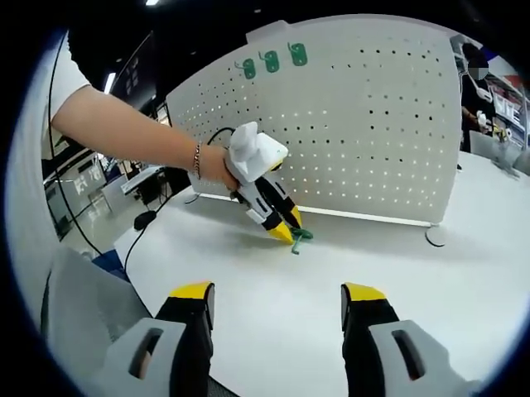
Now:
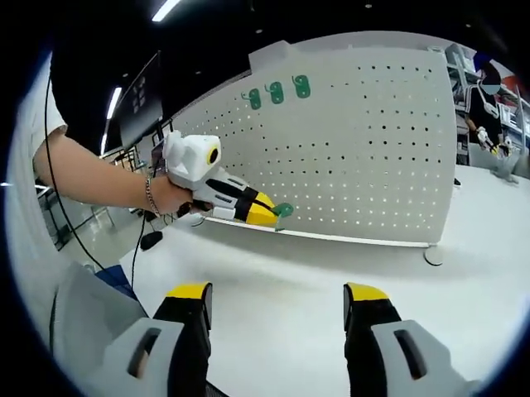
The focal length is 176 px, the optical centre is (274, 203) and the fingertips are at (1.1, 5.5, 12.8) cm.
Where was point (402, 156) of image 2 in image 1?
[405, 128]
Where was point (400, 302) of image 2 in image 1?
[400, 285]
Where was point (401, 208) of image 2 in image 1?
[402, 182]
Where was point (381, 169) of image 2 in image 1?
[382, 140]
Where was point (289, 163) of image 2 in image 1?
[284, 132]
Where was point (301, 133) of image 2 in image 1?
[297, 101]
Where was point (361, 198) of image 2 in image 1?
[360, 171]
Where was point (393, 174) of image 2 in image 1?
[395, 147]
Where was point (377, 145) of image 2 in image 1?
[378, 114]
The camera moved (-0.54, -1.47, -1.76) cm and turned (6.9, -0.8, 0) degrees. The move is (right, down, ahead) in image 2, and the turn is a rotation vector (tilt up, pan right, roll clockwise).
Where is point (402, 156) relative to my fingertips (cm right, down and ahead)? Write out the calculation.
Same point in image 1: (405, 128)
Lens distortion: too large to triangulate
Estimated depth ≈ 22.5 cm
Right of the camera ≈ 21.1 cm
Down from the camera ≈ -7.7 cm
Offset = (right, down, depth) − fingertips = (21.1, -7.7, 22.5) − (1.1, 5.5, 12.8) = (20.0, -13.2, 9.7) cm
Is that point where the fingertips would close? no
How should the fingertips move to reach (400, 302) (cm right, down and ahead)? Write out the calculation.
Same point in image 1: (400, 285)
Lens distortion: too large to triangulate
Estimated depth ≈ 18.2 cm
Right of the camera ≈ 19.0 cm
Down from the camera ≈ 15.0 cm
Offset = (right, down, depth) − fingertips = (19.0, 15.0, 18.2) − (1.1, 5.5, 12.8) = (17.9, 9.5, 5.4) cm
Is that point where the fingertips would close? no
